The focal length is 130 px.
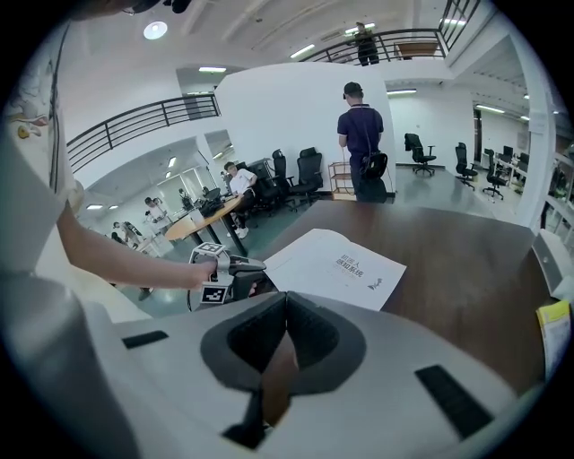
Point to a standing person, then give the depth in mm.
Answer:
(360, 135), 1010 mm

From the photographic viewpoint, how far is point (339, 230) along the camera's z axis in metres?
0.490

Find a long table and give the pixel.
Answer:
(193, 223)

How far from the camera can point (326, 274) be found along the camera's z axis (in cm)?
34.2

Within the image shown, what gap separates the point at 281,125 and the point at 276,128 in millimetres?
141

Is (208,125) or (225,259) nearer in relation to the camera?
(225,259)

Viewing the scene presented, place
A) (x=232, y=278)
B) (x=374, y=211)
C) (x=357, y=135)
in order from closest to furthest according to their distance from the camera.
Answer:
(x=232, y=278) → (x=374, y=211) → (x=357, y=135)

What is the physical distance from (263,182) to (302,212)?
3.773ft

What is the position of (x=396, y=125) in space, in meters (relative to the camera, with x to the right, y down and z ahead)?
(3.294, -3.082, 2.791)

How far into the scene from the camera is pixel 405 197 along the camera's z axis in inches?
77.74

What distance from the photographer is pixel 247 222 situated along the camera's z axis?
286.0cm

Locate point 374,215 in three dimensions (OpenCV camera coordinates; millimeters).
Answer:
(366, -55, 508)

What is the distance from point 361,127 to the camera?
0.962 m

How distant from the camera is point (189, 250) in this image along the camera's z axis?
8.786ft

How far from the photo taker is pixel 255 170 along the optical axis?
2.751m

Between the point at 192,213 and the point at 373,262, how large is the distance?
1.337 m

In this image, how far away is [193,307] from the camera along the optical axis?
4.147 feet

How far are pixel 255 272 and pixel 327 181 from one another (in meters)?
2.684

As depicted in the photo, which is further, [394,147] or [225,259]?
[394,147]
